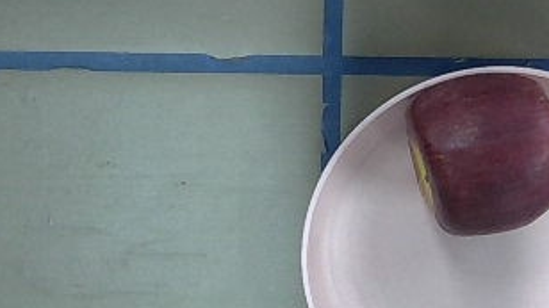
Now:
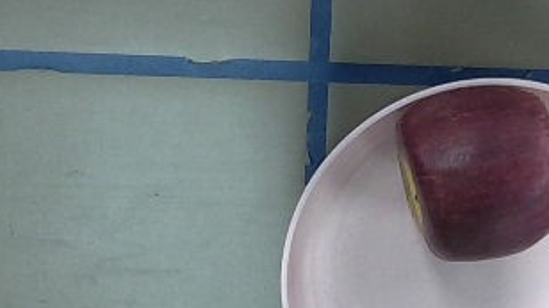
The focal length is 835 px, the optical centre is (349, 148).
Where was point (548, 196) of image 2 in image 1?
[548, 172]
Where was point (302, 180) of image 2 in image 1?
[318, 166]
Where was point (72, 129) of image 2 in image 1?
[103, 123]
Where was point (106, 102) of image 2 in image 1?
[134, 97]
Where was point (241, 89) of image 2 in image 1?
[260, 83]
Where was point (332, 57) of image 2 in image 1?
[344, 51]
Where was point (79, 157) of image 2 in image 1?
[110, 150]
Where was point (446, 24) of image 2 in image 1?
[450, 17]
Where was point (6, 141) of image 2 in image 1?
[42, 136]
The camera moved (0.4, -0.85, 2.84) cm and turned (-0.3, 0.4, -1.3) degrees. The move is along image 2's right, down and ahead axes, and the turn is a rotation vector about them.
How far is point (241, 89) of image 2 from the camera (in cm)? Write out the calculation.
In image 1: (260, 83)
Lens distortion: small
With the camera's turn undone = (260, 83) rotated by (0.3, -0.4, 1.3) degrees = (256, 76)
Parallax in x = 256 - 241 = 15 px
Pixels from centre = 256 - 349 = -93 px
Depth = (focal length * move right - pixels from centre * move ahead) / parallax = (835 * 0.4 - (-93) * 2.84) / 15 = (334 - (-264.12)) / 15 = 598.12 / 15 = 39.9 cm
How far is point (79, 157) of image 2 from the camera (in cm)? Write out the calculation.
In image 1: (110, 150)
Lens distortion: small
With the camera's turn undone = (110, 150) rotated by (0.3, -0.4, 1.3) degrees = (104, 140)
Parallax in x = 104 - 79 = 25 px
Pixels from centre = 104 - 349 = -245 px
Depth = (focal length * move right - pixels from centre * move ahead) / parallax = (835 * 0.4 - (-245) * 2.84) / 25 = (334 - (-695.8)) / 25 = 1029.8 / 25 = 41.2 cm
